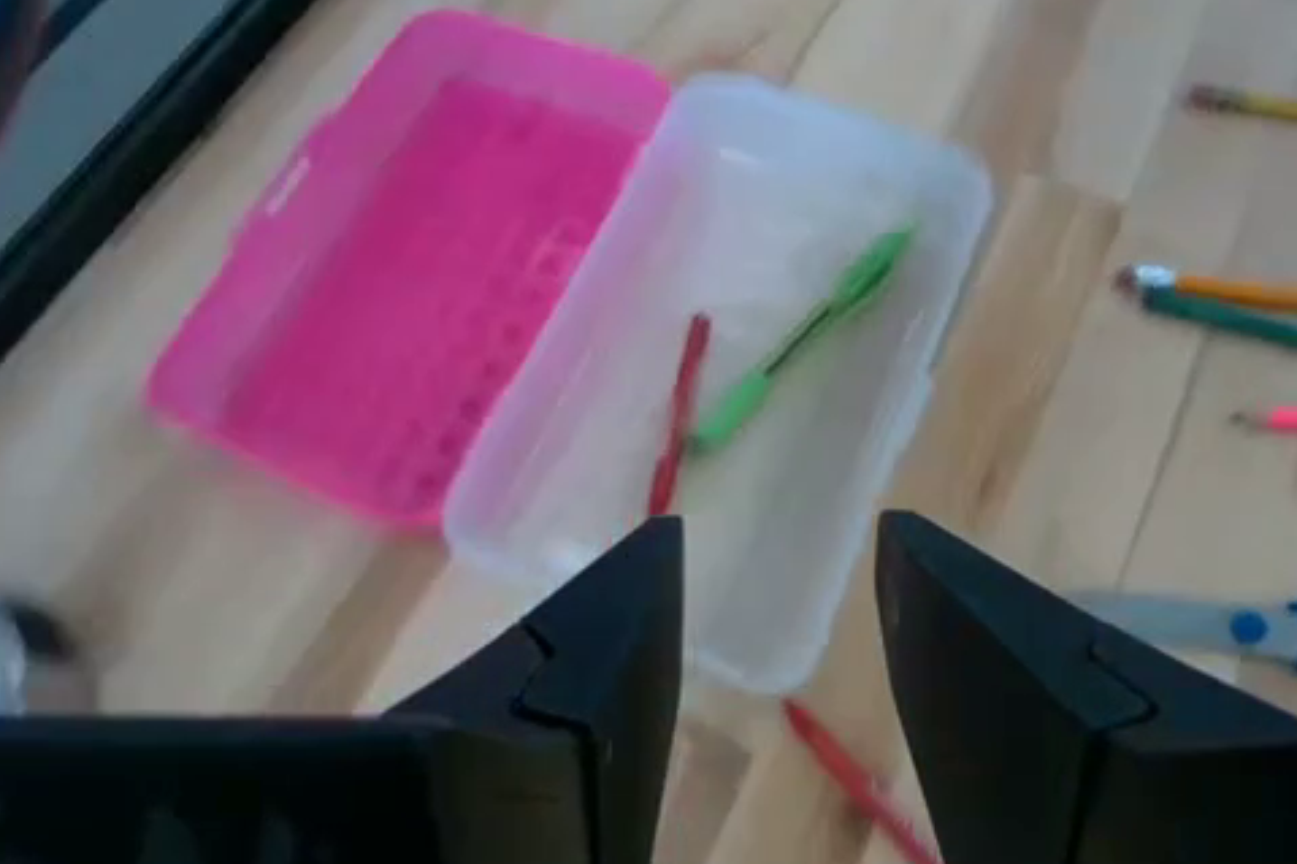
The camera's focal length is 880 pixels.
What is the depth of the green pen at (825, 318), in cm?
36.1
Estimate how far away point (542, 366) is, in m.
0.317
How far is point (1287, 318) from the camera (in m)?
0.339
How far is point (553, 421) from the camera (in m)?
0.333
